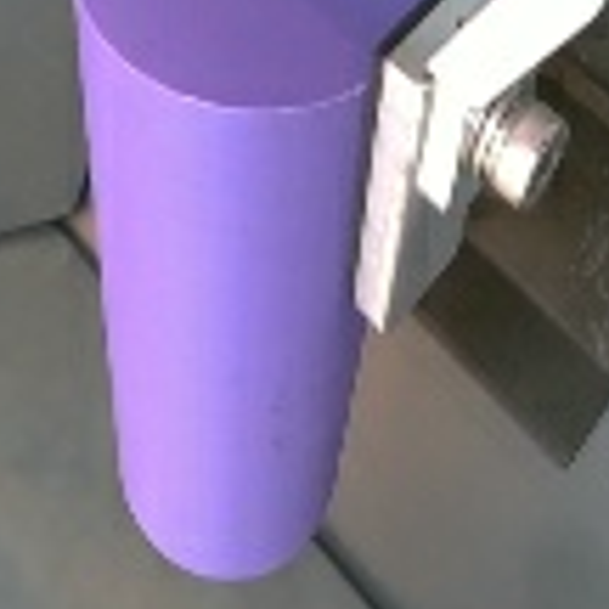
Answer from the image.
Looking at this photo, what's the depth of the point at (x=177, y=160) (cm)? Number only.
10.6
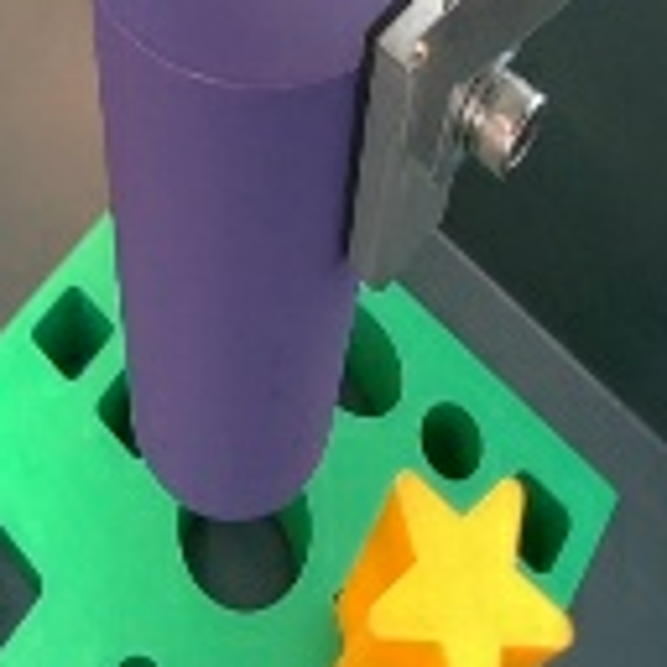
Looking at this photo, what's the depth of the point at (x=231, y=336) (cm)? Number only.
14.7
